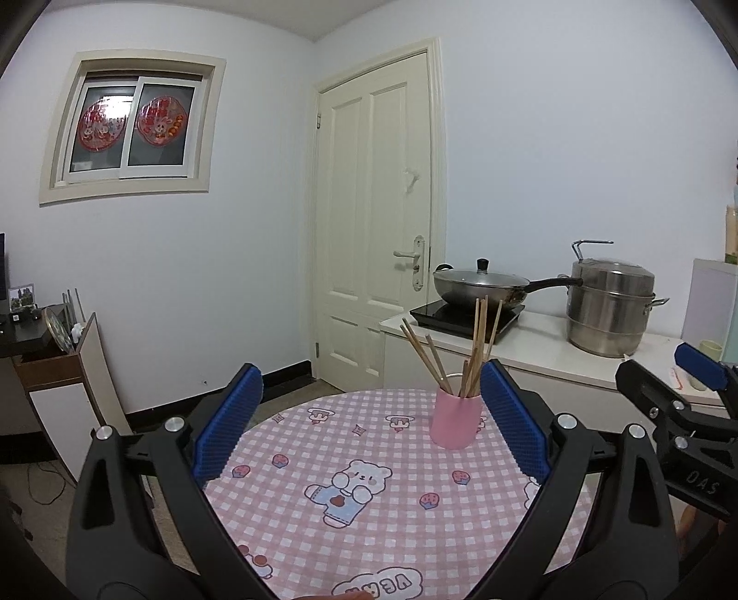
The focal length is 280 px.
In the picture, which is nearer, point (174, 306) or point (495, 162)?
point (495, 162)

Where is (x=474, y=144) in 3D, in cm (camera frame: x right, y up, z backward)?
(43.4, 58.9, -104.1)

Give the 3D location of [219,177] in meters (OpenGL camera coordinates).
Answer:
(-0.851, 0.603, -1.360)

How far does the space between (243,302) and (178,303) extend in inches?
16.00

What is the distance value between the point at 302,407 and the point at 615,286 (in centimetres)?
77.1

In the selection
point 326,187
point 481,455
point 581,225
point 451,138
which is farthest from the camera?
point 326,187

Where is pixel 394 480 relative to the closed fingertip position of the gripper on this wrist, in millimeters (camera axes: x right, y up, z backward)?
(34, -248, -211)

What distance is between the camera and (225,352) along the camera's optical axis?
5.001 ft

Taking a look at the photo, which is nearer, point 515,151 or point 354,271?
point 515,151

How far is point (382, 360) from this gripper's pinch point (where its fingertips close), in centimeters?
75.8

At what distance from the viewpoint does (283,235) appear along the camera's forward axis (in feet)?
5.670

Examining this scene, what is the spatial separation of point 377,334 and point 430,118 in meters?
1.146

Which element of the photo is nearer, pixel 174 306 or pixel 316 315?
pixel 174 306

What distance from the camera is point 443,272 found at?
0.930m

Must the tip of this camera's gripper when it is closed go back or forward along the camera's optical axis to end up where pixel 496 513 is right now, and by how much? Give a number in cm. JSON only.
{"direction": "forward", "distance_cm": 12.6}

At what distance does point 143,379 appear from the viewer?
113.0 centimetres

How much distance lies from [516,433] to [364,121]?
1.654 metres

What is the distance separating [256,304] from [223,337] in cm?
28.9

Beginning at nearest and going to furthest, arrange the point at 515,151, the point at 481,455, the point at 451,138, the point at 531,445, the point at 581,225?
the point at 531,445 < the point at 481,455 < the point at 581,225 < the point at 515,151 < the point at 451,138

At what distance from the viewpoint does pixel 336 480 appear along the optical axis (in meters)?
0.338

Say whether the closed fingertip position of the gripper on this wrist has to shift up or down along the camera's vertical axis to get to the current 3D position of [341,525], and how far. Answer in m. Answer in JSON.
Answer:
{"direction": "down", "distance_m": 0.262}

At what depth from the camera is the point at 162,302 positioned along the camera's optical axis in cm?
121.4

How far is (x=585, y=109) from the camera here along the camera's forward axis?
27.24 inches

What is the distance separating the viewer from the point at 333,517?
26.9 cm

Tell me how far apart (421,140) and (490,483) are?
4.305ft

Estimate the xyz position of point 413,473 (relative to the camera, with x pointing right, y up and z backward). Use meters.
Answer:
(0.063, -0.280, -0.354)

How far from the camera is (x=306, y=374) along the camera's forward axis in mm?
1989
